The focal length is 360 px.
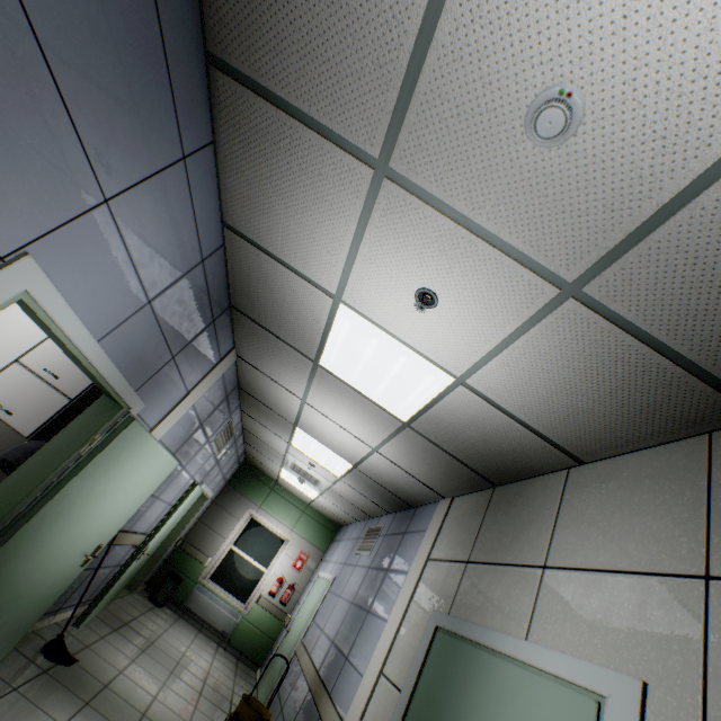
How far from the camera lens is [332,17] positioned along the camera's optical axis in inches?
51.4

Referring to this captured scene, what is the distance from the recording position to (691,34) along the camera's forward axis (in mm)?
927

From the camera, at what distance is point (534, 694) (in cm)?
173

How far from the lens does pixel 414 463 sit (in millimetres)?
3855

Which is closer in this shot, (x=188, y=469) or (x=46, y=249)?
(x=46, y=249)

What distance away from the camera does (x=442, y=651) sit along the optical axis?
8.34 ft

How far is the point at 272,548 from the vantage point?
8820 millimetres

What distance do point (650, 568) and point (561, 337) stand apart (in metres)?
1.10

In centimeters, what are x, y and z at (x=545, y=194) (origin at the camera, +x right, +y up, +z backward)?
(70, 63, -136)

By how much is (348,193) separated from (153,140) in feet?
3.14

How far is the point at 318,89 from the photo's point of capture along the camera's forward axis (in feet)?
4.99

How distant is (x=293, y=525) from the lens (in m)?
9.00

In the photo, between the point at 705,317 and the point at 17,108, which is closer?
the point at 17,108

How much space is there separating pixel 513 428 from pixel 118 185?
269 cm

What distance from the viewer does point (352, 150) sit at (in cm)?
165

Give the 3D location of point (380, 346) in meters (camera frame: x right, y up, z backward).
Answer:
(0.14, 0.10, -2.63)

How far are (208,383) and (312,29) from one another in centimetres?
344

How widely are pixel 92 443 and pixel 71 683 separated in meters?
2.73

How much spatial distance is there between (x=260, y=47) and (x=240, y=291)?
1849 millimetres

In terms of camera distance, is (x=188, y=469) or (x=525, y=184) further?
(x=188, y=469)

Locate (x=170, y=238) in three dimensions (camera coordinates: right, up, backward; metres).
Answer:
(-1.17, 0.75, -2.21)

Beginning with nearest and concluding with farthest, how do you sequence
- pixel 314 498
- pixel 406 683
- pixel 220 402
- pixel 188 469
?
pixel 406 683 < pixel 220 402 < pixel 188 469 < pixel 314 498

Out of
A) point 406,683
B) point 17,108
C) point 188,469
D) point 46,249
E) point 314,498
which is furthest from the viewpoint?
point 314,498
